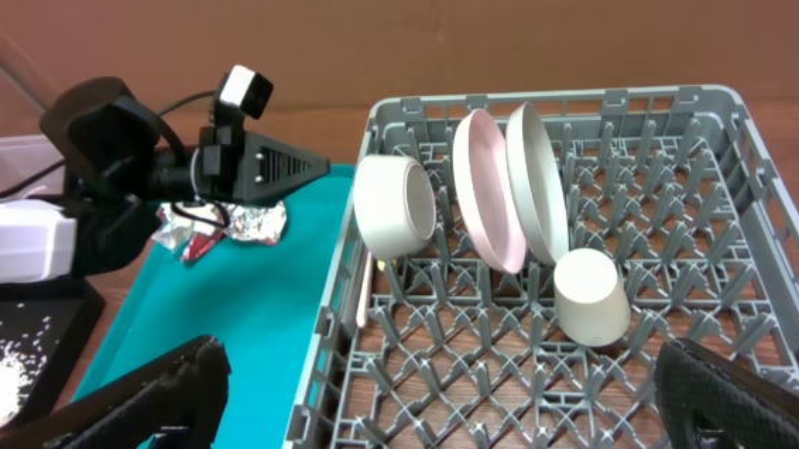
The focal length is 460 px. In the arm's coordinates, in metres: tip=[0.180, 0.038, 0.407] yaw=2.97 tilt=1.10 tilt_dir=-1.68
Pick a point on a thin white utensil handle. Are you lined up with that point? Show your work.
Thin white utensil handle: pixel (363, 300)
Where the gripper would land if lowered vertically: below the picture
Gap right in the picture: about -0.135 m
Gap up in the picture: about 0.196 m
Picture right, in the arm's axes = (cos(yaw), sin(yaw)) = (cos(2.97), sin(2.97)) = (-0.985, 0.171)
Picture up, in the arm's axes = (-sin(yaw), cos(yaw)) = (-0.171, -0.985)
Move = gap right * picture right + gap up * picture up = -0.135 * (-0.985, 0.171) + 0.196 * (-0.171, -0.985) = (0.099, -0.216) m
Goal = tip + move = (0.180, 0.038) + (0.099, -0.216) = (0.279, -0.178) m
Distance to move = sqrt(0.099^2 + (-0.216)^2) = 0.238 m
Lined up (within 0.02 m)? 0.238 >= 0.02, so no
